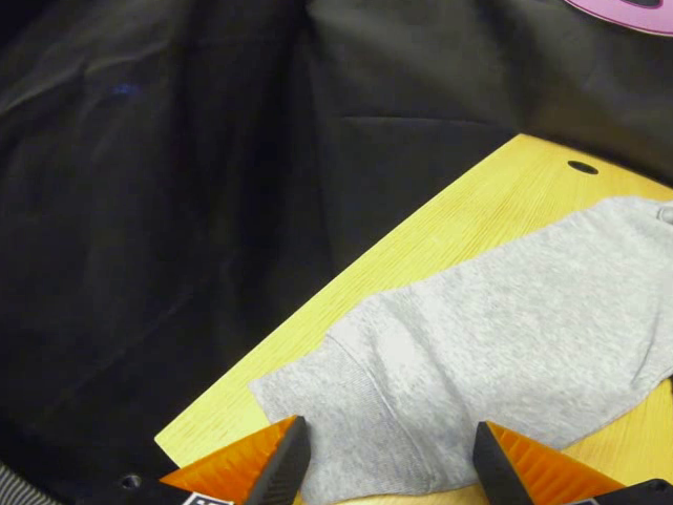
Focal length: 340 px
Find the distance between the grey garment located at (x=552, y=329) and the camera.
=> 171 millimetres.
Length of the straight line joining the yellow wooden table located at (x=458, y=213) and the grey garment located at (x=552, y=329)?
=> 167 millimetres.
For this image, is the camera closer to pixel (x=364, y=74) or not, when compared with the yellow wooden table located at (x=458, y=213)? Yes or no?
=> No.
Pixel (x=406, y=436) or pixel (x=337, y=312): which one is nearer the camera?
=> Pixel (x=406, y=436).
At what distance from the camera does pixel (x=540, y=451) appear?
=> 87 millimetres.
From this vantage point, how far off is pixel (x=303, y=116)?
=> 603 millimetres.
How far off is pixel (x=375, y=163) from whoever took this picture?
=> 667 millimetres.
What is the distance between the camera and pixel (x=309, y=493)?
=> 110 millimetres.
